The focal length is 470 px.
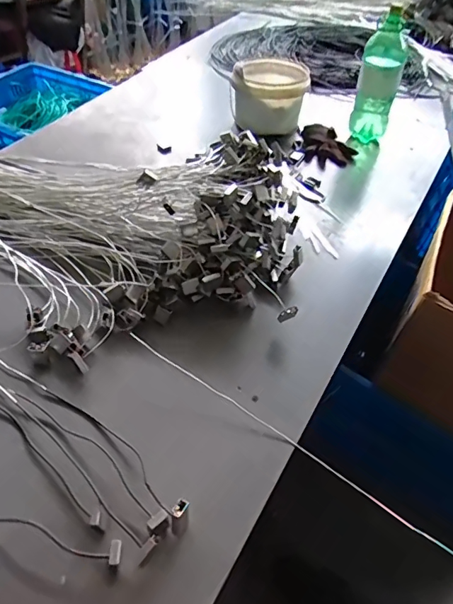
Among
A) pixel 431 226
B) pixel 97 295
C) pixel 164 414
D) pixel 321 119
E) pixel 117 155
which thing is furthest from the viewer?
pixel 321 119

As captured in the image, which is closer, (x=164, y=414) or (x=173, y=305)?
(x=164, y=414)

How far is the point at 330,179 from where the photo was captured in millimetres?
1192

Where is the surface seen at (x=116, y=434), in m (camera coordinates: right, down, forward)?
(-0.157, 0.190, 0.670)

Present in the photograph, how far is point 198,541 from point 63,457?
8.41 inches

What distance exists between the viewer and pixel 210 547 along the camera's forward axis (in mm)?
572

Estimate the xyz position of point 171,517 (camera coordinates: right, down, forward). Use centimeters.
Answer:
(-6.8, 26.7, 58.1)

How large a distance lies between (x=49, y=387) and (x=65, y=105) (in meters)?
1.392

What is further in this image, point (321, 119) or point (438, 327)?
point (321, 119)

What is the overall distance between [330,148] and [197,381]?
83.8cm

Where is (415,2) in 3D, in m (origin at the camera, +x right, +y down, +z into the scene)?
(0.809, -1.281, 2.003)

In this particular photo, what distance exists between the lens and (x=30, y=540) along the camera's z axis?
57.3cm

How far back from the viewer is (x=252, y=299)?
2.817 ft

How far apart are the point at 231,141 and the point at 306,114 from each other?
75.3 centimetres

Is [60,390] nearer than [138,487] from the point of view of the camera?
No

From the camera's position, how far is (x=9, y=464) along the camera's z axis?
0.636 metres

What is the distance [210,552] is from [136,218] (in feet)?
2.064

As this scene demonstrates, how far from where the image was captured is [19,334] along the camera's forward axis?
0.791 meters

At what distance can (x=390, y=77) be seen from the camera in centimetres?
117.5

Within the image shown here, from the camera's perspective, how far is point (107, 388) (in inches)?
28.34

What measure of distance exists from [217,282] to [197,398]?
8.39 inches

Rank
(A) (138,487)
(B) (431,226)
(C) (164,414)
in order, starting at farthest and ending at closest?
(B) (431,226)
(C) (164,414)
(A) (138,487)

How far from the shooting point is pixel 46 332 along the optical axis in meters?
0.777
